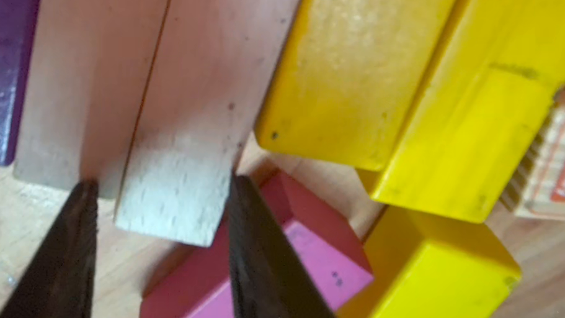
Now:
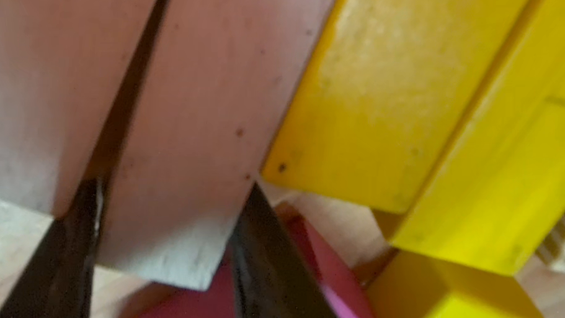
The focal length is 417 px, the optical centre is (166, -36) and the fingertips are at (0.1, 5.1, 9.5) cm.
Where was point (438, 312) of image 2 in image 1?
[417, 258]
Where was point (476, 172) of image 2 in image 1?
[437, 131]
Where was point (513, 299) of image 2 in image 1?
[483, 243]
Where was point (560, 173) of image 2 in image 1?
[510, 128]
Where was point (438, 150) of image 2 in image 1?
[404, 113]
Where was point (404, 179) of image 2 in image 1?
[377, 139]
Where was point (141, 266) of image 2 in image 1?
[153, 227]
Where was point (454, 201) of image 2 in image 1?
[422, 158]
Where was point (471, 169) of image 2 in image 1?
[433, 128]
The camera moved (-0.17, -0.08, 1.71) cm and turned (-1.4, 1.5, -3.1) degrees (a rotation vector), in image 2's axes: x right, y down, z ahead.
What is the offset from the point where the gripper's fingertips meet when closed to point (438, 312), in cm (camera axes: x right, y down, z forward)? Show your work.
Same point in image 1: (417, 258)
Lens distortion: small
With the camera's turn undone = (417, 258) rotated by (1.4, -1.5, 3.1) degrees = (383, 251)
Parallax in y = 251 - 312 = -61 px
Pixels from centre = 251 - (-36) = 287 px
Depth = (focal length · move down - pixels from centre · move ahead) / parallax = (417 · (-0.08) - 287 · 1.71) / (-61) = (-33.36 - 490.77) / (-61) = -524.13 / (-61) = 8.6 cm
Right of the camera ≈ 5.6 cm
Down from the camera ≈ 6.7 cm
From the fingertips = (right, down, depth) - fingertips = (5.6, 6.7, 8.6) - (0.1, 5.1, 9.5) = (5.5, 1.6, -0.9) cm
Between the fingers? no
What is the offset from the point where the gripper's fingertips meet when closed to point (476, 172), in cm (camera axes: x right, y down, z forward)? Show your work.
Same point in image 1: (437, 131)
Lens distortion: small
With the camera's turn undone = (437, 131) rotated by (1.4, -1.5, 3.1) degrees = (410, 130)
Parallax in x = 410 - 476 = -66 px
Pixels from centre = 410 - 166 = 244 px
Depth = (focal length · move right - pixels from centre · move ahead) / parallax = (417 · (-0.17) - 244 · 1.71) / (-66) = (-70.89 - 417.24) / (-66) = -488.13 / (-66) = 7.4 cm
Right of the camera ≈ 5.5 cm
Down from the camera ≈ 3.4 cm
From the fingertips = (right, down, depth) - fingertips = (5.5, 3.4, 7.4) - (0.1, 5.1, 9.5) = (5.4, -1.7, -2.1) cm
Between the fingers? no
